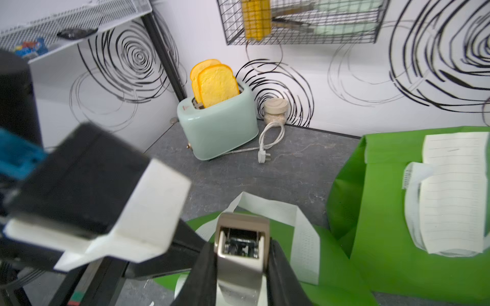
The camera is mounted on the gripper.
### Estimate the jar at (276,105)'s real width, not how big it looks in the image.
0.074 metres

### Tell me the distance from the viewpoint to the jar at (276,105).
0.569 metres

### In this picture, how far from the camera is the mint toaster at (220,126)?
0.487 metres

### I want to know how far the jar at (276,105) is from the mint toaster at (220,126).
0.210 metres

